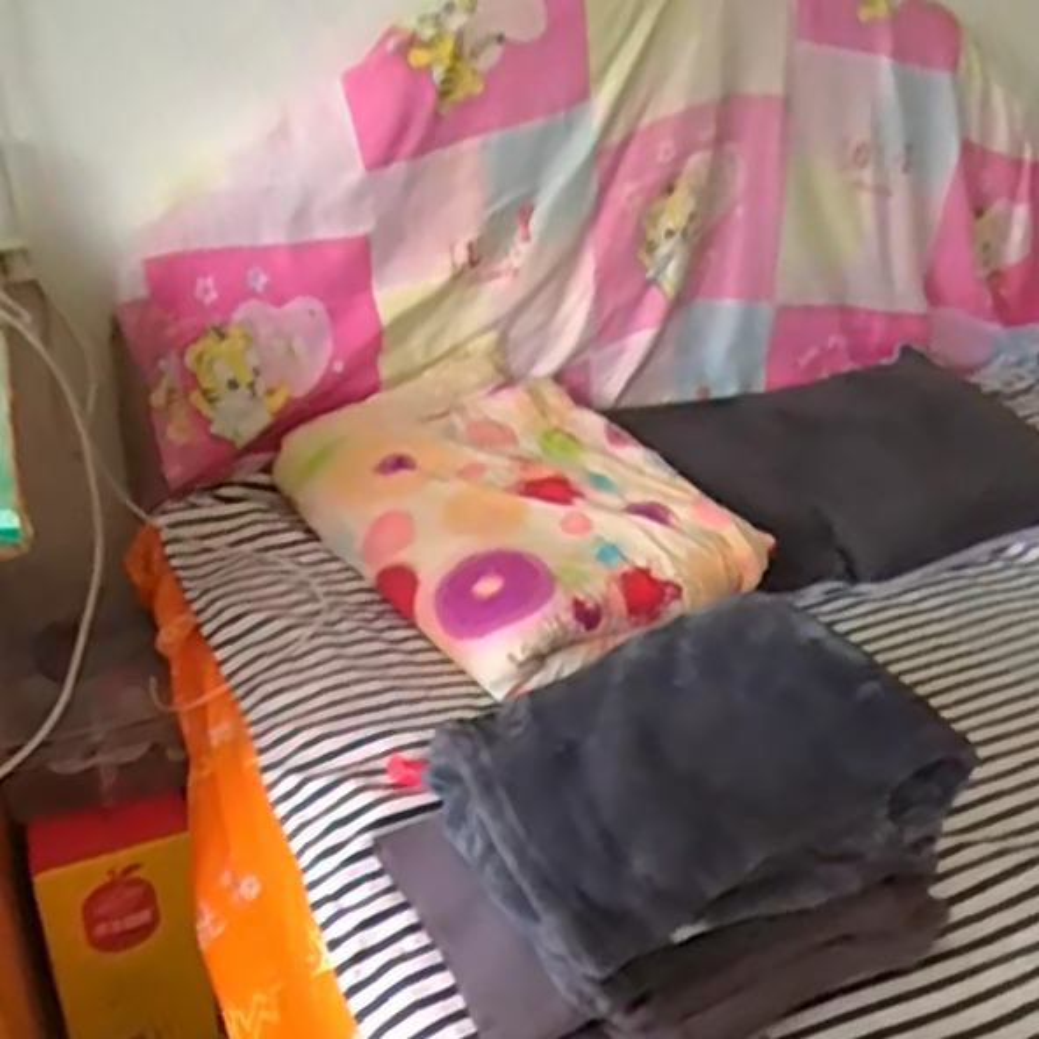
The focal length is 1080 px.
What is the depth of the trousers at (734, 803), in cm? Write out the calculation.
Edge pixels: (495, 899), (918, 695)
True size ≈ 32.7 cm
Size in the image = sqrt((918 - 495)^2 + (899 - 695)^2) = 470 px
Distance = focal length * true size / size in the image = 1080 * 32.7 / 470 = 75.1 cm
